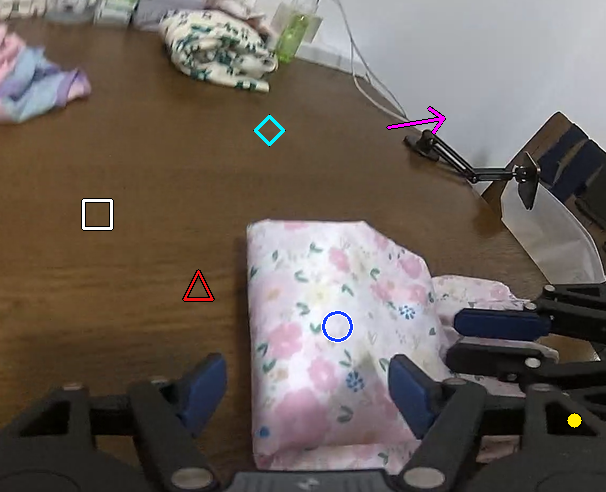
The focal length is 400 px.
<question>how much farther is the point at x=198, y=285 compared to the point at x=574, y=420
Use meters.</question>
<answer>0.154m</answer>
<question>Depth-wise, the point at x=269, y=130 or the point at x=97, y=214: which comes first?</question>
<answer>the point at x=97, y=214</answer>
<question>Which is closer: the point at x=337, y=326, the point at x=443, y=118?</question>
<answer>the point at x=337, y=326</answer>
